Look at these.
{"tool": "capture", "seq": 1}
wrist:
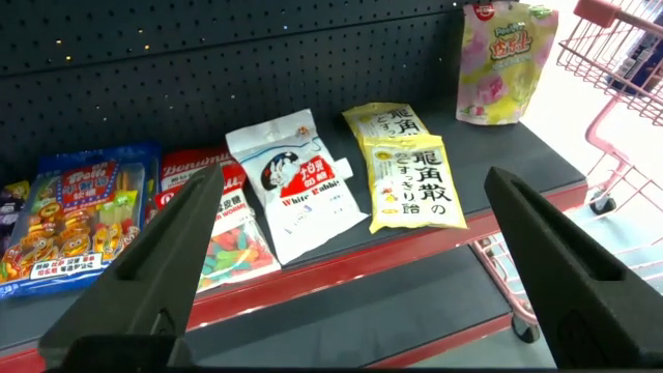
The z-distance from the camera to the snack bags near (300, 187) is 47.7cm.
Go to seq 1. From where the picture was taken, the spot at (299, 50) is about 54.2cm away.
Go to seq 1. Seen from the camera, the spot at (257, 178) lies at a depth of 47.4cm.
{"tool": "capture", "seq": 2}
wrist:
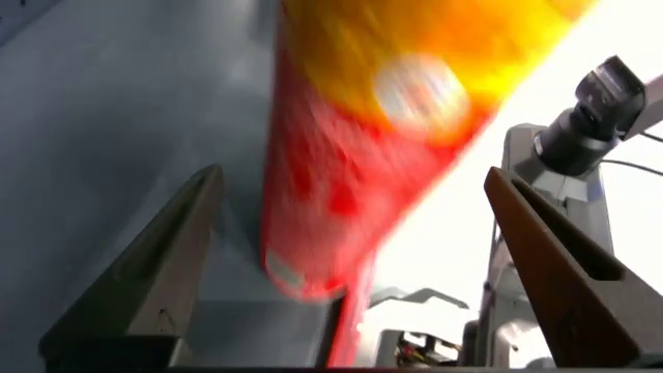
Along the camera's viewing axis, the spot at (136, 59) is 27.3cm out.
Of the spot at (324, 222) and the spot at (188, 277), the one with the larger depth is the spot at (324, 222).
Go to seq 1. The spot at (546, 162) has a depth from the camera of 57.4cm.
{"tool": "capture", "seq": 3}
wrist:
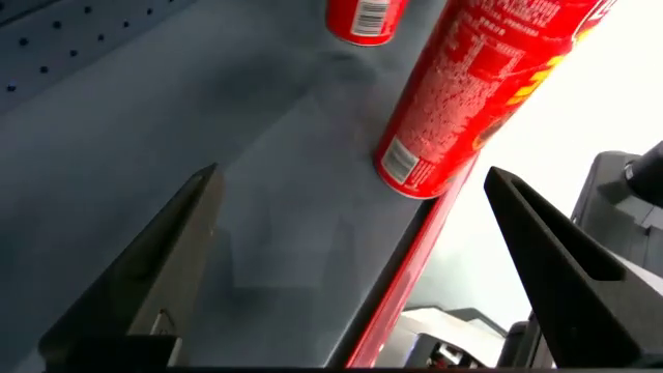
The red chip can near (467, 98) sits 18.2cm from the camera.
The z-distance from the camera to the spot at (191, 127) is 26.4cm.
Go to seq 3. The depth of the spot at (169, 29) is 31.5cm.
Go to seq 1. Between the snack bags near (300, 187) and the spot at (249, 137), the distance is 11.5cm.
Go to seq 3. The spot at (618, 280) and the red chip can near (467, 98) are 12.5cm apart.
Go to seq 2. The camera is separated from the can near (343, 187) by 11.2cm.
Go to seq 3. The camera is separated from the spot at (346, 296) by 21.5cm.
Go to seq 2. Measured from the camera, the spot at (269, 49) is 30.2cm away.
